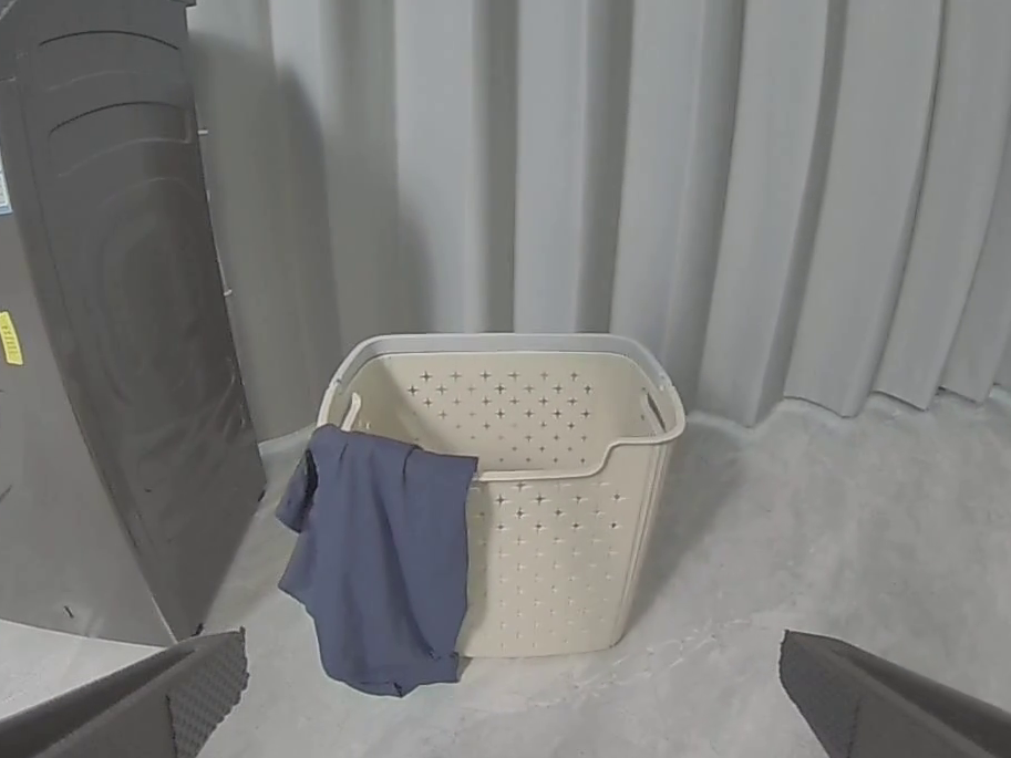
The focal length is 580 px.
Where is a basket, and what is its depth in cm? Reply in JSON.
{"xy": [567, 424], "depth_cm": 81.2}
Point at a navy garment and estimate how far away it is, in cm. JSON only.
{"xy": [375, 512], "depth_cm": 54.0}
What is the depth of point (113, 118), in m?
0.536
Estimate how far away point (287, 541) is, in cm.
89.5
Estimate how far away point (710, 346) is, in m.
1.153
